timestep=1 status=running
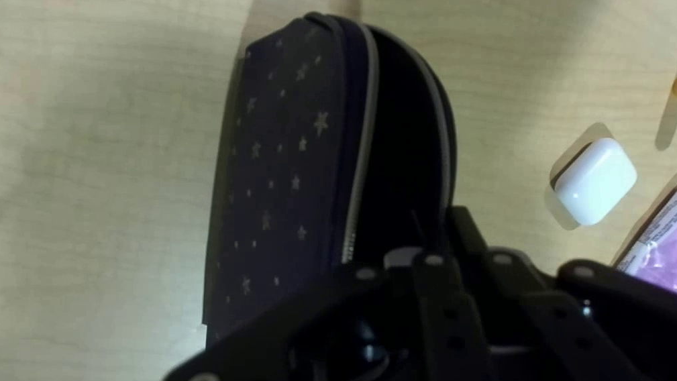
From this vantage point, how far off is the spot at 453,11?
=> 277 mm
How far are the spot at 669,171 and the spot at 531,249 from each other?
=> 121 mm
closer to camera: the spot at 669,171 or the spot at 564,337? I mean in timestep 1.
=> the spot at 564,337
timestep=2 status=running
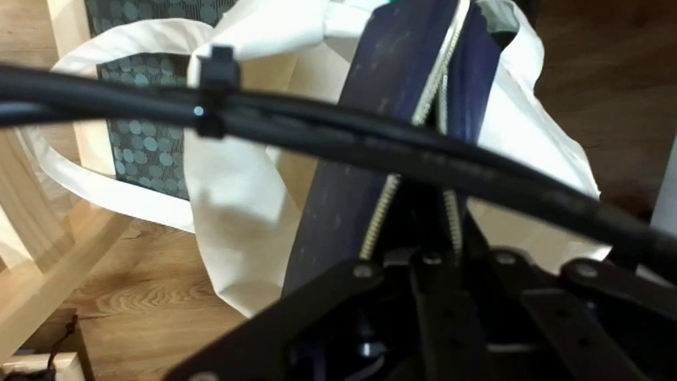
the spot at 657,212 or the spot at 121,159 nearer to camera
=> the spot at 657,212
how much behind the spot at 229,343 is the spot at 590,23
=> 830 mm
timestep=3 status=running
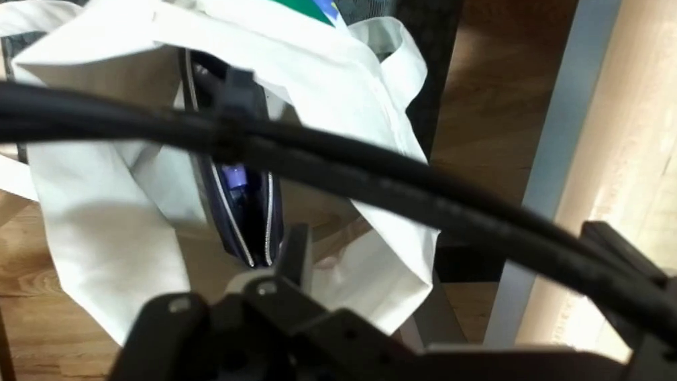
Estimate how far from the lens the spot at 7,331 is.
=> 1153 mm
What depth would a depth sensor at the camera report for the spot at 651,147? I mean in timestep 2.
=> 1033 mm
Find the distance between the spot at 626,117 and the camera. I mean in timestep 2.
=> 1002 mm
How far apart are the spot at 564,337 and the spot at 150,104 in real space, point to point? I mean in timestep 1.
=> 219 mm
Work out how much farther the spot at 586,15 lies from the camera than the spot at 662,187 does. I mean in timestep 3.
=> 32 mm
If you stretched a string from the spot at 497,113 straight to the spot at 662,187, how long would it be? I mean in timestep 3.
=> 830 mm
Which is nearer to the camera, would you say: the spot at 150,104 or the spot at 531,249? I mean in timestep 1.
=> the spot at 150,104
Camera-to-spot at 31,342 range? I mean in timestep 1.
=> 261 mm
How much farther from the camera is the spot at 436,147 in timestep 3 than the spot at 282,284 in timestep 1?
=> 853 mm
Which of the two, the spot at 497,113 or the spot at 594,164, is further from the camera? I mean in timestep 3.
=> the spot at 497,113
